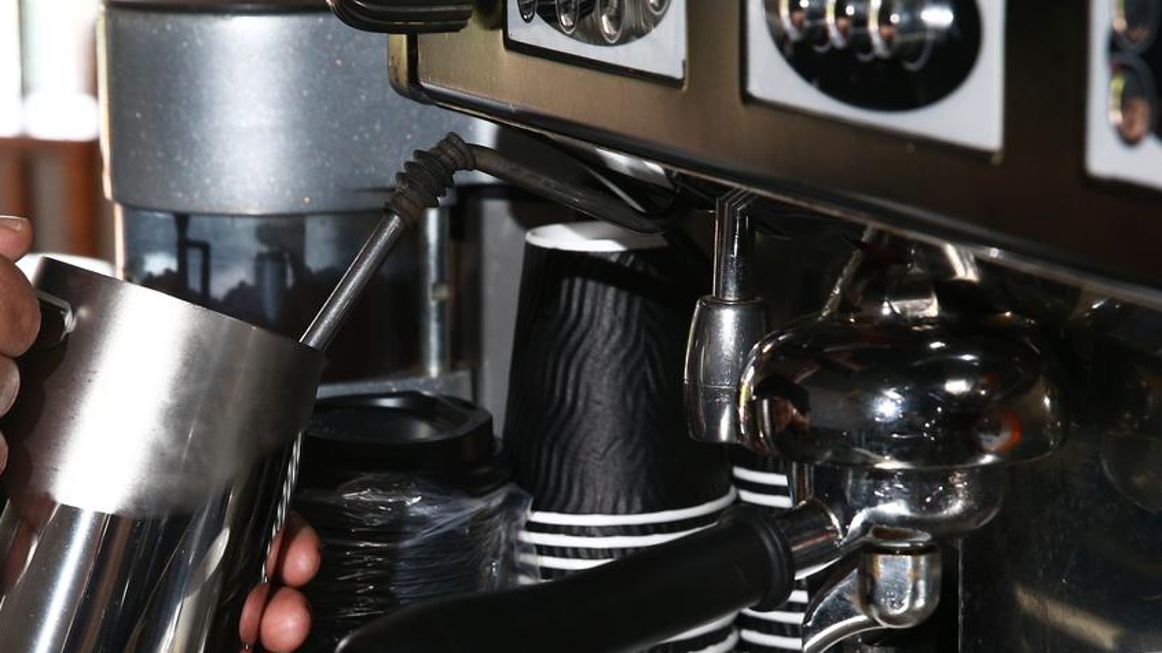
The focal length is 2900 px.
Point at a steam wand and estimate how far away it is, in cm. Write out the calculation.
Location: (428, 194)
Edges: (305, 331), (675, 215)
Apparent span = √((675 − 305)² + (331 − 215)²) = 388 px
Real span ≈ 12.3 cm
Distance = focal length × real span / apparent span = 2900 × 12.3 / 388 = 91.9 cm
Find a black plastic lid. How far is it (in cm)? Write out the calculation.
Location: (402, 439)
Edges: (305, 436), (497, 444)
Apparent span = √((497 − 305)² + (444 − 436)²) = 192 px
Real span ≈ 7.3 cm
Distance = focal length × real span / apparent span = 2900 × 7.3 / 192 = 110.3 cm
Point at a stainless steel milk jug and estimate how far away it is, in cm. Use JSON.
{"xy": [118, 517], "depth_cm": 83.8}
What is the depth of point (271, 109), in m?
1.151
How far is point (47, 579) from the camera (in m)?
0.844
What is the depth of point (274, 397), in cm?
83.4
